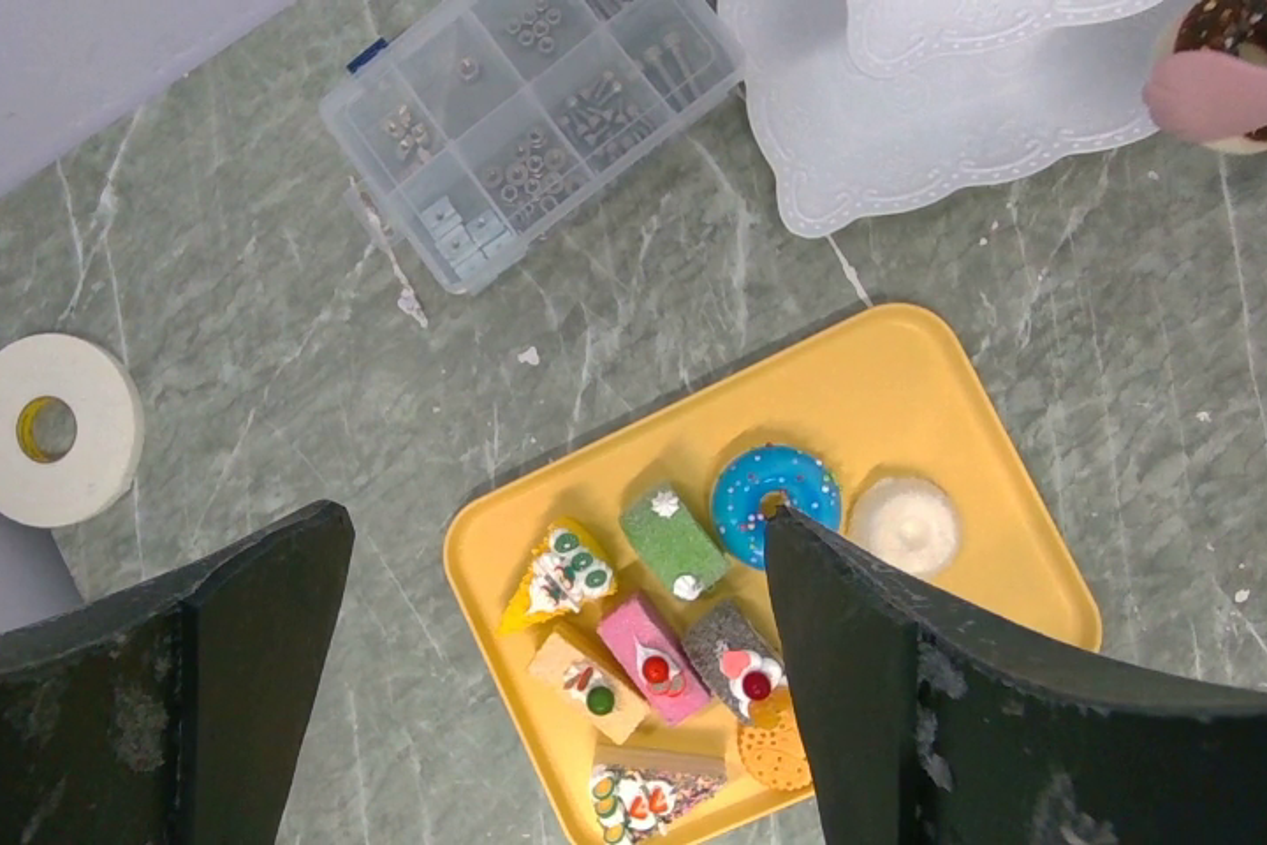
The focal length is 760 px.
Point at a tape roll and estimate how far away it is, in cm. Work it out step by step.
Pixel: (50, 484)
Edge pixels: (52, 335), (52, 527)
Apparent size = 527 - 335 = 192 px
True size ~ 12.0 cm
Distance = focal length * true size / apparent size = 760 * 12.0 / 192 = 47.5 cm
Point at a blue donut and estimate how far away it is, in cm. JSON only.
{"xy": [769, 470], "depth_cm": 39.6}
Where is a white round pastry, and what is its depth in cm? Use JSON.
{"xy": [905, 520], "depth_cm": 38.8}
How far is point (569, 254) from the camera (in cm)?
44.4
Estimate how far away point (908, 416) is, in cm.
41.4
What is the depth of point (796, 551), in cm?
12.7
